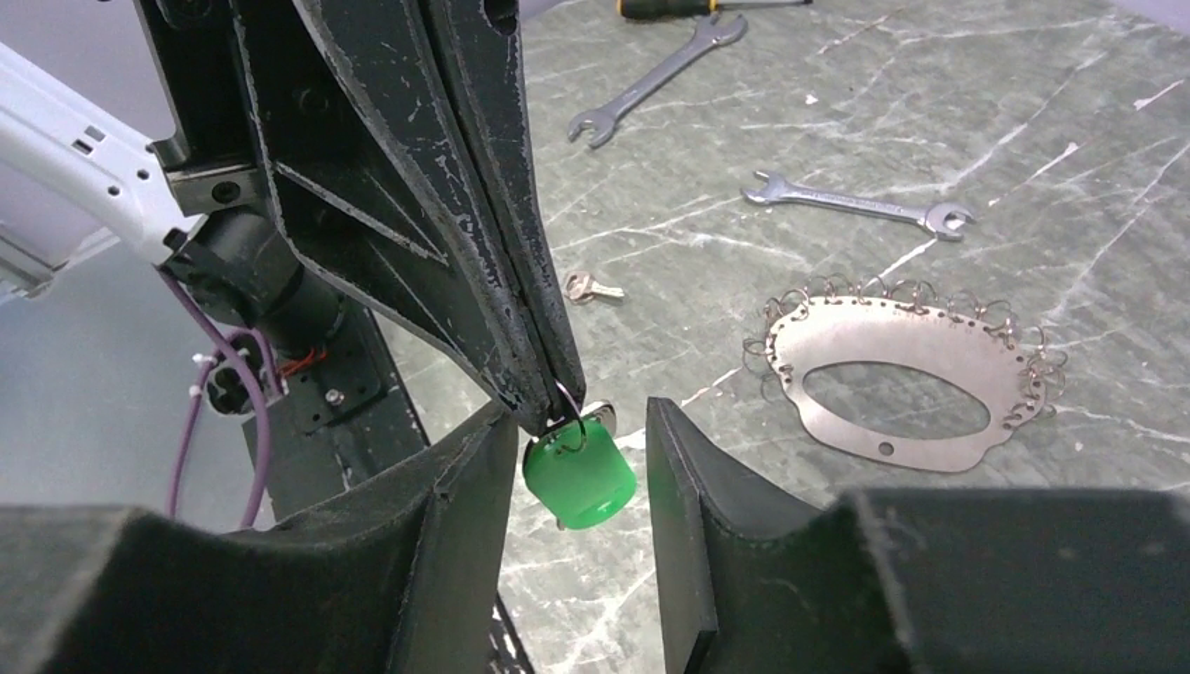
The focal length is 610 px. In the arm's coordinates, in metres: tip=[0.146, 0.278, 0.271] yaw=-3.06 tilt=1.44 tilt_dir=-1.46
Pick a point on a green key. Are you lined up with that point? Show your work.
Green key: at (580, 478)
Where the gripper would land if lowered straight down: (582, 410)
Gap right in the picture ≈ 0.002 m
Gap up in the picture ≈ -0.020 m
Picture right, in the arm's axes = (cos(yaw), sin(yaw)) = (cos(-3.06), sin(-3.06)) = (-0.997, -0.082)
Picture up, in the arm's axes = (-sin(yaw), cos(yaw)) = (0.082, -0.997)
Move = gap right × picture right + gap up × picture up = 0.002 × (-0.997, -0.082) + (-0.020) × (0.082, -0.997) = (-0.004, 0.020) m
Goal = tip + move = (0.146, 0.278) + (-0.004, 0.020) = (0.142, 0.298) m
Distance to move = √((-0.004)² + 0.020²) = 0.02040 m
Lined up (within 0.02 m)? 0.02040 ≥ 0.02, so no
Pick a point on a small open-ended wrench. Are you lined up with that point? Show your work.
Small open-ended wrench: at (779, 193)
Where the gripper would land if lowered straight down: (582, 410)
Gap right in the picture ≈ 0.096 m
Gap up in the picture ≈ 0.303 m
Picture right, in the arm's axes = (cos(yaw), sin(yaw)) = (cos(-3.06), sin(-3.06)) = (-0.997, -0.082)
Picture up, in the arm's axes = (-sin(yaw), cos(yaw)) = (0.082, -0.997)
Move = gap right × picture right + gap up × picture up = 0.096 × (-0.997, -0.082) + 0.303 × (0.082, -0.997) = (-0.071, -0.310) m
Goal = tip + move = (0.146, 0.278) + (-0.071, -0.310) = (0.075, -0.032) m
Distance to move = √((-0.071)² + (-0.310)²) = 0.318 m
Lined up (within 0.02 m)? 0.318 ≥ 0.02, so no
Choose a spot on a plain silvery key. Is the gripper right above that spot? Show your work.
Plain silvery key: at (584, 288)
Where the gripper would land if lowered straight down: (582, 410)
Gap right in the picture ≈ -0.067 m
Gap up in the picture ≈ 0.227 m
Picture right, in the arm's axes = (cos(yaw), sin(yaw)) = (cos(-3.06), sin(-3.06)) = (-0.997, -0.082)
Picture up, in the arm's axes = (-sin(yaw), cos(yaw)) = (0.082, -0.997)
Move = gap right × picture right + gap up × picture up = -0.067 × (-0.997, -0.082) + 0.227 × (0.082, -0.997) = (0.085, -0.221) m
Goal = tip + move = (0.146, 0.278) + (0.085, -0.221) = (0.231, 0.057) m
Distance to move = √(0.085² + (-0.221)²) = 0.237 m
Lined up (within 0.02 m)? 0.237 ≥ 0.02, so no
